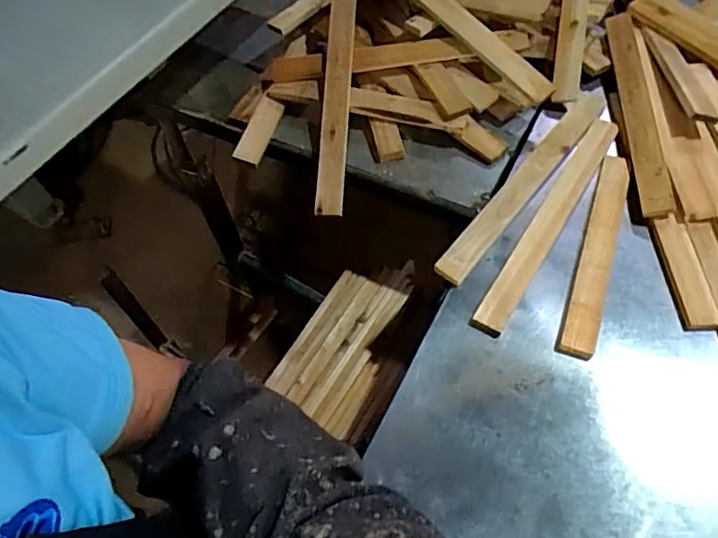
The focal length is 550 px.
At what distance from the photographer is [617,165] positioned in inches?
37.99

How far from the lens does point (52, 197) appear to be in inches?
70.91

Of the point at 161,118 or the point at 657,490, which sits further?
the point at 161,118

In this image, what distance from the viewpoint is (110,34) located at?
905 mm

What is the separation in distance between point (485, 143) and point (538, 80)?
159 mm

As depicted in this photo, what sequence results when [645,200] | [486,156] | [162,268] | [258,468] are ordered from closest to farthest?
[258,468] → [645,200] → [486,156] → [162,268]

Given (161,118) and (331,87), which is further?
(161,118)

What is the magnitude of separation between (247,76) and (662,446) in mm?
1029

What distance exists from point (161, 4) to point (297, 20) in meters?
0.296

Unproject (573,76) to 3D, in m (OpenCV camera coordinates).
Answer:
(0.410, -0.367, 1.053)

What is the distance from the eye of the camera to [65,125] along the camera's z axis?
0.841 metres

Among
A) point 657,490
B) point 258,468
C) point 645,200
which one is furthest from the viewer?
point 645,200

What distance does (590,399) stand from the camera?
0.773 m

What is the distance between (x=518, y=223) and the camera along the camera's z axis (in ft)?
3.044

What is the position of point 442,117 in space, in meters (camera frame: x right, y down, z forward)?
(0.151, -0.275, 1.004)

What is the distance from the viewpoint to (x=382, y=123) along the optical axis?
3.357ft

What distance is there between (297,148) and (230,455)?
2.631 ft

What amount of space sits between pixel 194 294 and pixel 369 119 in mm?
966

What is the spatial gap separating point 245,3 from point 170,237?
83.8 centimetres

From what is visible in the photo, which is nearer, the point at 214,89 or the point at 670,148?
the point at 670,148

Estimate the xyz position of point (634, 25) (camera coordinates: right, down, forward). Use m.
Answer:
(0.555, -0.490, 1.110)

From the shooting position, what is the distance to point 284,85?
3.606 ft

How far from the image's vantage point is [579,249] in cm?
89.1
